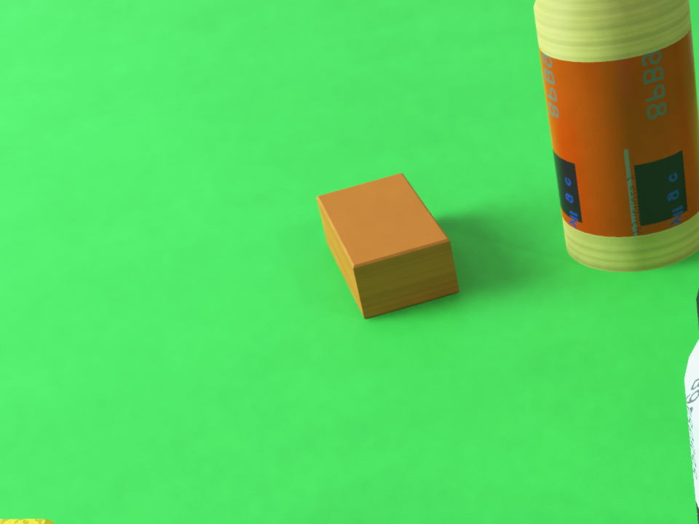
Input: The surface at (545, 129) and the surface at (636, 18): which one is nearer to the camera?
Output: surface at (636, 18)
Input: The surface at (320, 340) and the surface at (537, 70): which one is nearer to the camera?
Output: surface at (320, 340)
Input: The surface at (692, 1) and the block at (387, 245): which one is nearer to the camera?
Output: block at (387, 245)
Input: is the camera less than 36 cm away from the surface at (645, 257)
Return a boolean.
Output: False
Input: At what distance from the camera does the surface at (665, 210) appear? In centimetres, please.
Output: 47.1
Input: How much distance lies between the block at (387, 245) and the surface at (692, 1), point to point? In centimetres, please.
Output: 33.1
